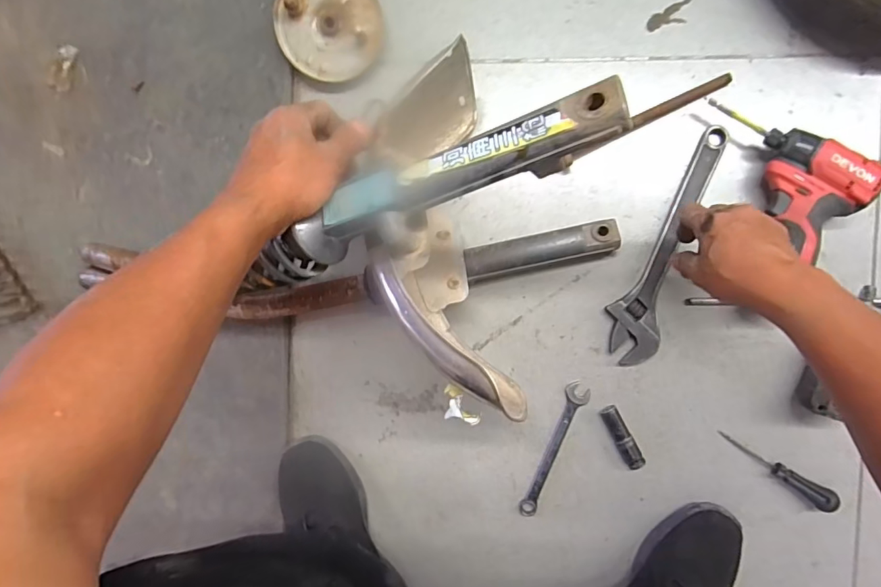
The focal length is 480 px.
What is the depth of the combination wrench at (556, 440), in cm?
59.4
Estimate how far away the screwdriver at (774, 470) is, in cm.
56.9
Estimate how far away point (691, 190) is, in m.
0.569
